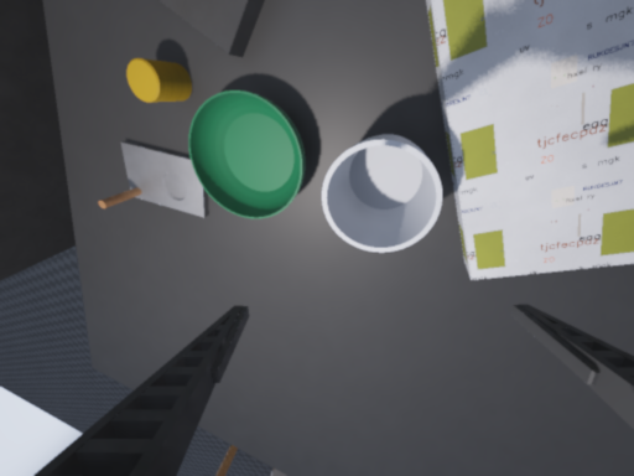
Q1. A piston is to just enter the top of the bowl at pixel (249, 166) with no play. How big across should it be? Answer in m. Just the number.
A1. 0.105

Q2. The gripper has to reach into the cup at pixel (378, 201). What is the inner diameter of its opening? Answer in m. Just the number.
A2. 0.072

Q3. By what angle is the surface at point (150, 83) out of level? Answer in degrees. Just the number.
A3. 1

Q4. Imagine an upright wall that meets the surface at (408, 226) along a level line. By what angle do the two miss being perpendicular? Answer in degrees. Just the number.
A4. 86

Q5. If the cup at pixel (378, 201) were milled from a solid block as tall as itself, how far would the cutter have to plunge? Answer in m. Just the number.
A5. 0.065

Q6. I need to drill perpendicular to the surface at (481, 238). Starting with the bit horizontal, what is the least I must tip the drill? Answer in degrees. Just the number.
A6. 90

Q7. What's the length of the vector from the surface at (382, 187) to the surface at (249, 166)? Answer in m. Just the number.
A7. 0.130

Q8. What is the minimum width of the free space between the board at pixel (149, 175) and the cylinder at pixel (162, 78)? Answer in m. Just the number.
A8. 0.052

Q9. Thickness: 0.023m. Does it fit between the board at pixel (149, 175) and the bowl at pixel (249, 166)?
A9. nope

